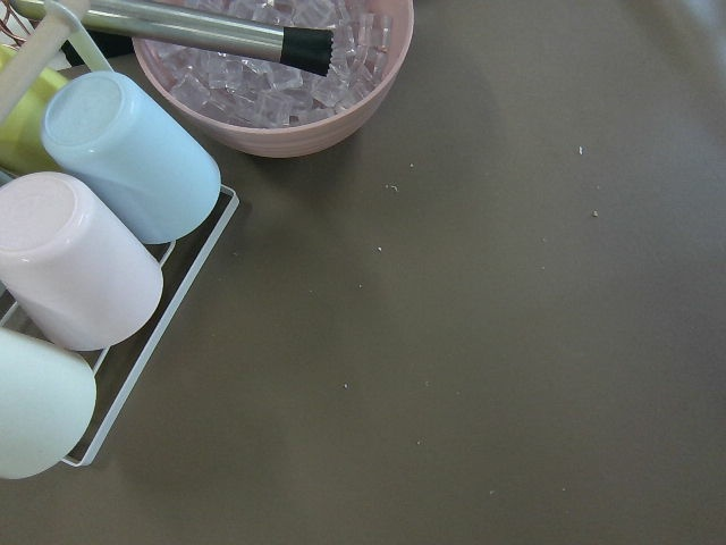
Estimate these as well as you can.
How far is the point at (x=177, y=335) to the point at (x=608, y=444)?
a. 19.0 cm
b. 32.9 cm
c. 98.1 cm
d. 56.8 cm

b

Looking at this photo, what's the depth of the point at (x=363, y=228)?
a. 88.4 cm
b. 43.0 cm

b

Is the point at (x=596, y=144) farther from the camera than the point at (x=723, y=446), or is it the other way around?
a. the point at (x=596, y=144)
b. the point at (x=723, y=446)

a

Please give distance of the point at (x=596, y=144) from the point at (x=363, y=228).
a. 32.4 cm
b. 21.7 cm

b

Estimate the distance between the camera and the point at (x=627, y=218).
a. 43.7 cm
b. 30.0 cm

a

